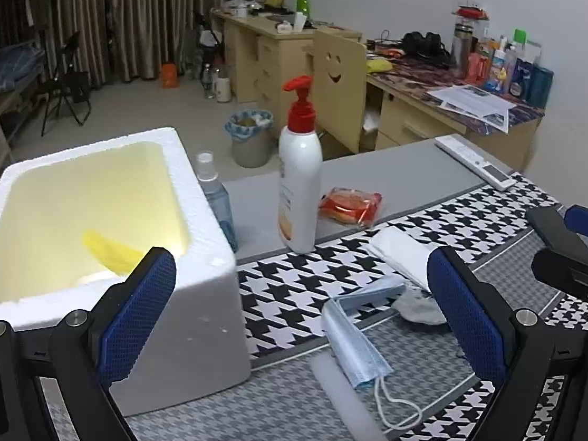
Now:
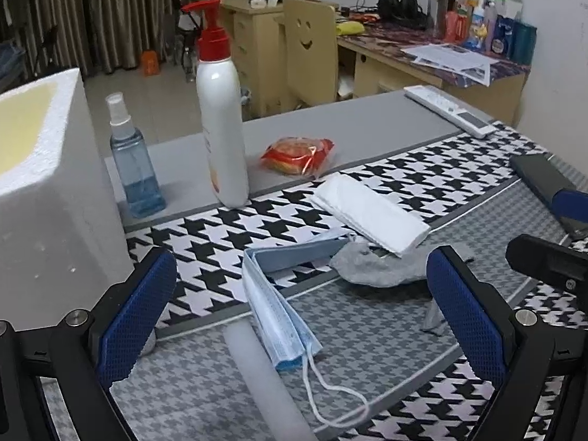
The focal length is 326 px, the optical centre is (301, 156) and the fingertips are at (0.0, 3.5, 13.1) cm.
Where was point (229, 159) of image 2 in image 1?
[307, 216]
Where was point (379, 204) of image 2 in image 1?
[422, 253]
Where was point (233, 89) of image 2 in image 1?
[319, 160]
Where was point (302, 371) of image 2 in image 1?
[373, 389]
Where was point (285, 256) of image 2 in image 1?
[357, 299]
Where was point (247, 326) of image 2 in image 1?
[327, 355]
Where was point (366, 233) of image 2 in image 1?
[412, 278]
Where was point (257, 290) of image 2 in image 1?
[337, 328]
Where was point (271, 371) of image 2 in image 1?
[350, 390]
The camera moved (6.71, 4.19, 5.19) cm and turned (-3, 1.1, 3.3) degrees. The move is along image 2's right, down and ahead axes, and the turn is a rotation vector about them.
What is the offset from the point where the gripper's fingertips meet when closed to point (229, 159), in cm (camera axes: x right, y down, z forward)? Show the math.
Same point in image 1: (307, 216)
Lens distortion: small
Without the rotation = (307, 216) rotated by (3, -1.1, -3.3) degrees = (304, 198)
Shift in x = 304 − 229 = 75 px
Pixels from centre = 304 − 301 = 3 px
Depth = (focal length × move right − pixels from centre × move ahead) / shift = (326 × 6.71 − 3 × 5.19) / 75 = (2187.46 − 15.57) / 75 = 2171.89 / 75 = 29.0 cm
Right of the camera = (x − centre x) × depth / focal length = (229 − 301) × 29.0 / 326 = -6.4 cm
Down from the camera = (y − centre y) × depth / focal length = (159 − 156) × 29.0 / 326 = 0.3 cm
Offset = (right, down, depth) − fingertips = (-6.4, 0.3, 29.0) − (0.0, 3.5, 13.1) = (-6.4, -3.2, 15.9) cm
Would closing now pinch that exact spot? no
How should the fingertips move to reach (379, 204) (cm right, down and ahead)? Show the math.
Same point in image 1: (422, 253)
Lens distortion: too large to triangulate
Depth ≈ 30.3 cm
Right of the camera ≈ 7.6 cm
Down from the camera ≈ 4.6 cm
Offset = (right, down, depth) − fingertips = (7.6, 4.6, 30.3) − (0.0, 3.5, 13.1) = (7.6, 1.1, 17.2) cm
Would closing now pinch that exact spot? no
